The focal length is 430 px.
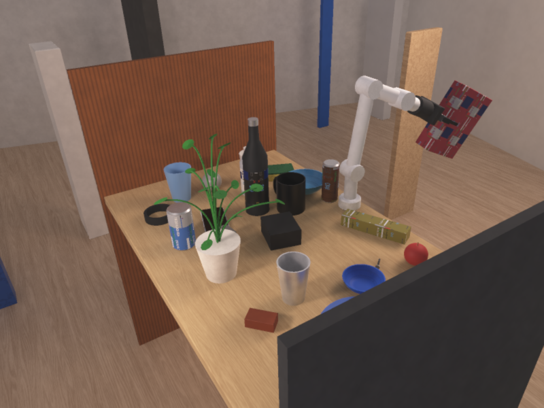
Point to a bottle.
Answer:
(255, 171)

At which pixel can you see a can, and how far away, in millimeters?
(181, 226), 1152 millimeters

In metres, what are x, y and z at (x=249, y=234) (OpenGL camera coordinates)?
(-0.064, -0.090, -1.254)

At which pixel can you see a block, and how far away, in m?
[261,319], 0.930 m

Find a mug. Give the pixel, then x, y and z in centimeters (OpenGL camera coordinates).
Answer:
(290,192), at (5.6, 3.4, -129.7)

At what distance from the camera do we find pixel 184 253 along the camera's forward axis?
1186 mm

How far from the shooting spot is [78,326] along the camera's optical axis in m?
1.943

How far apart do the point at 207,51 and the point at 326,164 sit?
565 mm

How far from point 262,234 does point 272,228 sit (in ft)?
0.239

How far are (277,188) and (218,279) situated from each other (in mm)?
379

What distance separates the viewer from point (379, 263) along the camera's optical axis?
111.4cm

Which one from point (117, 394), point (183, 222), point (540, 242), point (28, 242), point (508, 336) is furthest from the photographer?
point (28, 242)

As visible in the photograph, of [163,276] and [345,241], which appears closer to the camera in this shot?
[163,276]

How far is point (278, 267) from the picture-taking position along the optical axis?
3.133ft

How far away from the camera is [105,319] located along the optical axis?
197.4 centimetres

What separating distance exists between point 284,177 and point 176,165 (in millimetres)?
366

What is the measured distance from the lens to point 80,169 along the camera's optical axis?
91.99 inches

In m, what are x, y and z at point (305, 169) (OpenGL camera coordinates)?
(0.118, 0.121, -1.518)

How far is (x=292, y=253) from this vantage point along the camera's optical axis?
1.000 meters

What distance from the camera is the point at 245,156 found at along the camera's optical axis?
4.123 ft

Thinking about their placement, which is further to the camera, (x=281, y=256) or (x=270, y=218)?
(x=270, y=218)
